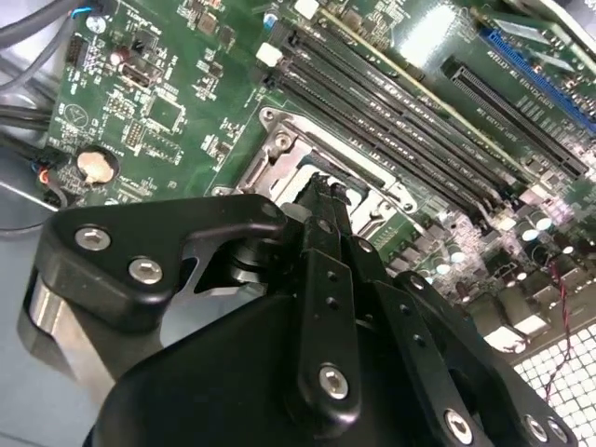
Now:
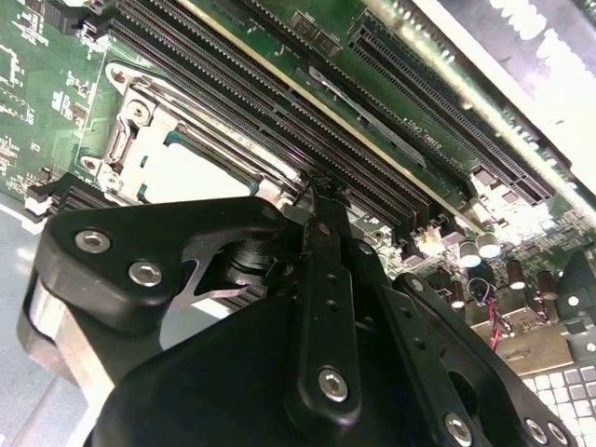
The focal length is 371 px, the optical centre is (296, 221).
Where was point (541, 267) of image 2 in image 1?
[579, 236]
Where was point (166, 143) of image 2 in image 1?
[298, 166]
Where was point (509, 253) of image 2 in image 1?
[555, 227]
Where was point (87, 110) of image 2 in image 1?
[230, 147]
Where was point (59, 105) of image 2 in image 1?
[207, 146]
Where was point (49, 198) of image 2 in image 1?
hidden
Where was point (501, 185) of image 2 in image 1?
[547, 171]
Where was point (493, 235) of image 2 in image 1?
[542, 212]
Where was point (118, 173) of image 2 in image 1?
hidden
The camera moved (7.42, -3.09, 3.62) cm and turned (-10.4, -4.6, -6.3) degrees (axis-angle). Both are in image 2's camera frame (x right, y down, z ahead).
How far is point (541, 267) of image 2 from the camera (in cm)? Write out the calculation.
Match in image 1: (579, 236)
Lens distortion: small
With the camera's turn undone = (579, 236) rotated by (10.4, 4.6, 6.3) degrees = (630, 202)
Parallax in x = 630 − 541 = 89 px
Pixels from centre = 630 − 296 = 334 px
Depth = (focal length × move right − pixels from centre × move ahead) ÷ parallax = (371 × 7.42 − 334 × 3.62) ÷ 89 = (2752.82 − 1209.08) ÷ 89 = 1543.74 ÷ 89 = 17.3 cm
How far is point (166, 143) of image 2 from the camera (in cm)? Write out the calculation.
Match in image 1: (298, 166)
Lens distortion: small
With the camera's turn undone = (298, 166) rotated by (10.4, 4.6, 6.3) degrees = (339, 96)
Parallax in x = 339 − 166 = 173 px
Pixels from centre = 339 − 296 = 43 px
Depth = (focal length × move right − pixels from centre × move ahead) ÷ parallax = (371 × 7.42 − 43 × 3.62) ÷ 173 = (2752.82 − 155.66) ÷ 173 = 2597.16 ÷ 173 = 15.0 cm
